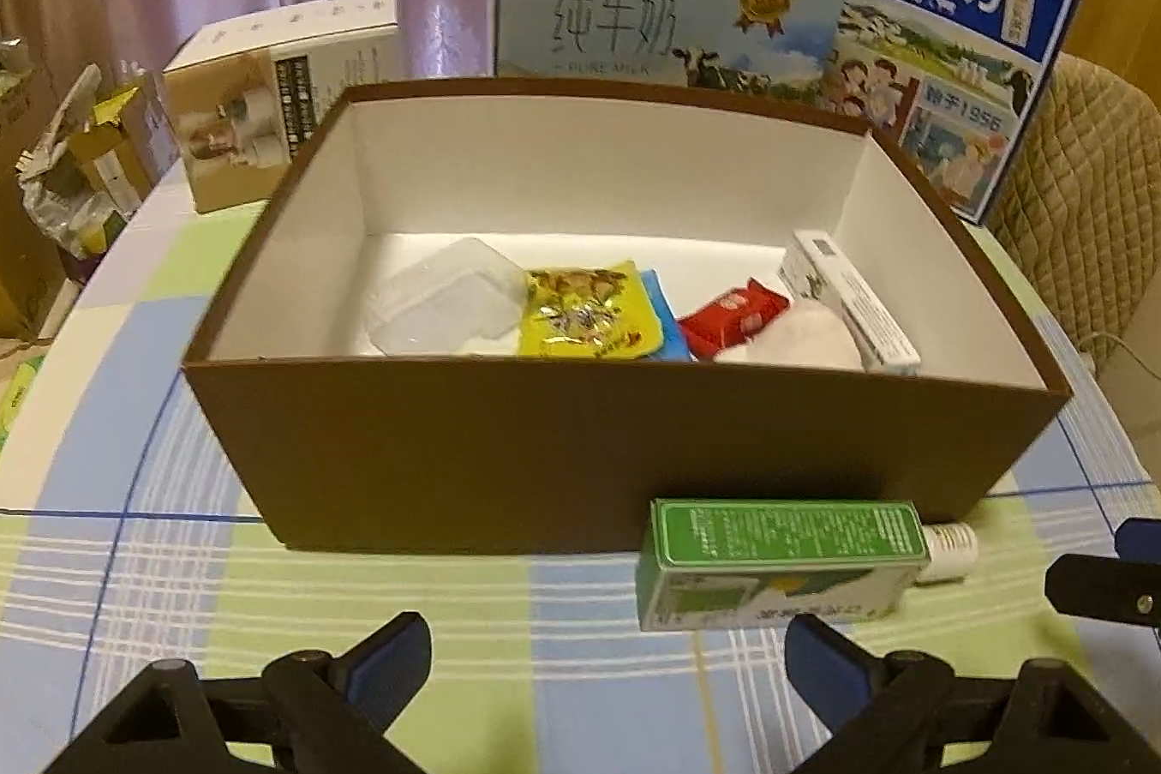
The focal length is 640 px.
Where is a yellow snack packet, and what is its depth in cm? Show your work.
Position in the image: (582, 311)
Edge pixels: (526, 309), (653, 309)
Size in the image = 653 − 526 = 127 px
Real size ≈ 7.2 cm
Depth = focal length × real size ÷ size in the image = 640 × 7.2 ÷ 127 = 36.3 cm
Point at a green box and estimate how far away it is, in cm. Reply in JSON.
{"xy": [720, 563], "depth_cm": 22.8}
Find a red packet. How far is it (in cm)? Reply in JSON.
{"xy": [744, 311], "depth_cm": 34.8}
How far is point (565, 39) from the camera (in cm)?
38.5
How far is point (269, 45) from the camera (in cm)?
32.5
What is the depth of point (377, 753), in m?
0.069
